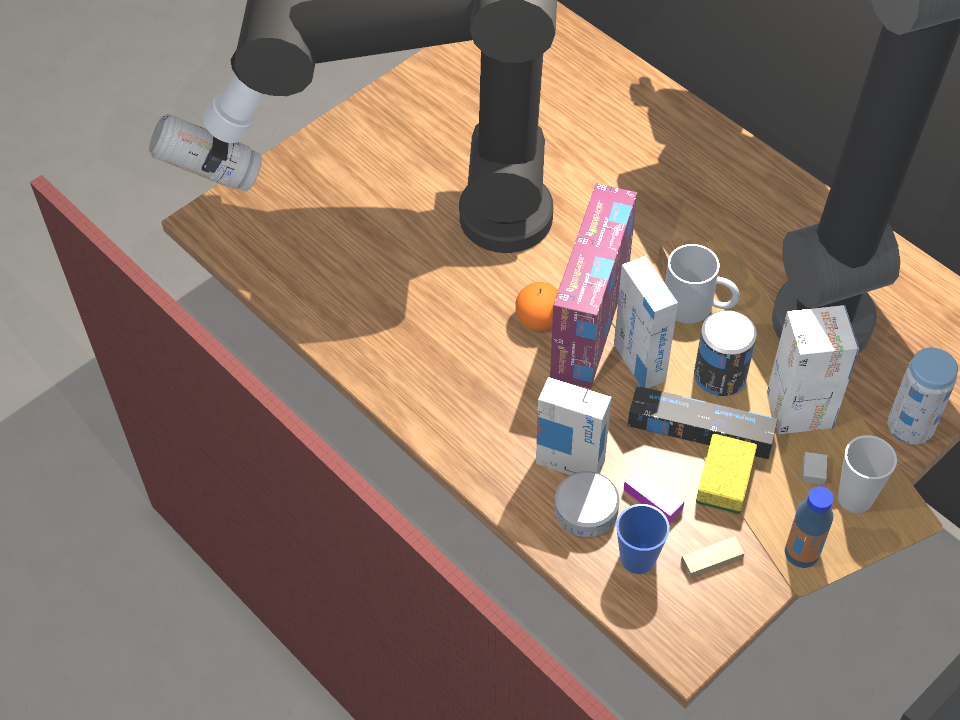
Is the point at (256, 111) or is the point at (521, 41) the farther one from the camera?
Answer:
The point at (256, 111)
Let me know the depth of the box seen at (571, 428). No need to be exact.
Answer:
6 ft
Can you measure the can seen at (586, 504) to the point at (455, 556)? No need to be exact.
Answer:
3 ft
